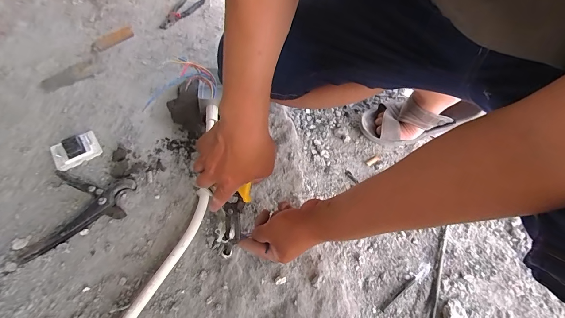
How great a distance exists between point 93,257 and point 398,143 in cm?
60.2

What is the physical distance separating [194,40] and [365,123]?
0.57m

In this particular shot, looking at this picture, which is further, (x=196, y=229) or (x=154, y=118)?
(x=154, y=118)

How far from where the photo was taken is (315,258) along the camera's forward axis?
1.404 ft

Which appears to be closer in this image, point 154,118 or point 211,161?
point 211,161

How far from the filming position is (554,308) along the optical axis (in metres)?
0.40

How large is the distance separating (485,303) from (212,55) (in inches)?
31.49

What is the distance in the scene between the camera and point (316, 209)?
34.1 cm

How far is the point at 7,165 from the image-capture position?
1.802 feet

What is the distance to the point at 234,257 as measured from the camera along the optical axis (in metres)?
0.44

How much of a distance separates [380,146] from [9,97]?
0.90 m

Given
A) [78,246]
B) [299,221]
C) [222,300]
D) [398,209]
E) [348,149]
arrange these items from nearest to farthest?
[398,209]
[299,221]
[222,300]
[78,246]
[348,149]

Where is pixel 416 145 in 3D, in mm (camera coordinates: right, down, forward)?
(296, -29, 600)

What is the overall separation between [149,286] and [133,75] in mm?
557

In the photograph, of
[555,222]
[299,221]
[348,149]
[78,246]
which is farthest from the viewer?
[348,149]

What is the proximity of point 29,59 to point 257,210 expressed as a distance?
2.704 ft

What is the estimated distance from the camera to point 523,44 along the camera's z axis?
201 mm

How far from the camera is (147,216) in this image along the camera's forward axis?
1.581 feet

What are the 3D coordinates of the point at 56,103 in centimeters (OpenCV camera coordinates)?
(-53.6, -13.2, 66.4)

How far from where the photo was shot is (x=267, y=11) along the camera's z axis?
287 millimetres

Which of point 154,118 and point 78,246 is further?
point 154,118

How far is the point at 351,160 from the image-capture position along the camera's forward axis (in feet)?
1.90

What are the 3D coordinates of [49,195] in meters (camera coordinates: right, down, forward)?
(-0.427, 0.066, 0.513)
